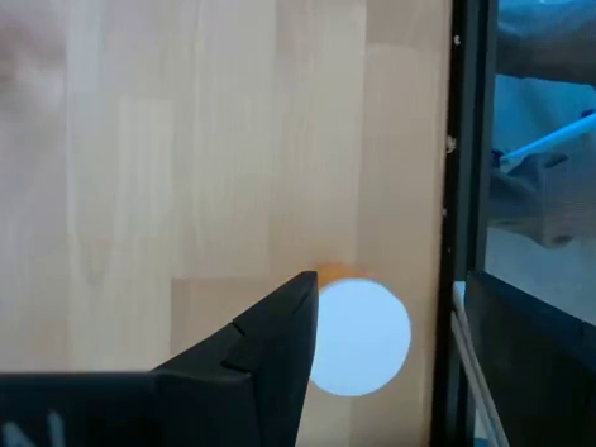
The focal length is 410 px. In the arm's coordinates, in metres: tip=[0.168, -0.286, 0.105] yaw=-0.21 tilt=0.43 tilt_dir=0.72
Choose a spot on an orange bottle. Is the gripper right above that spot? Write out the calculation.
Orange bottle: at (356, 336)
Where the gripper would land: (348, 273)
Error right in the image ≈ 0.003 m
Error up in the image ≈ -0.023 m
Image right, in the arm's axes = (cos(yaw), sin(yaw)) = (cos(-0.21), sin(-0.21)) = (0.978, -0.208)
Image up, in the arm's axes = (-sin(yaw), cos(yaw)) = (0.208, 0.978)
Move = error right × image right + error up × image up = 0.003 × (0.978, -0.208) + (-0.023) × (0.208, 0.978) = (-0.002, -0.023) m
Goal = tip + move = (0.168, -0.286) + (-0.002, -0.023) = (0.166, -0.309) m
Length of the move = √((-0.002)² + (-0.023)²) = 0.023 m
Lined up (within 0.02 m)? 0.023 ≥ 0.02, so no
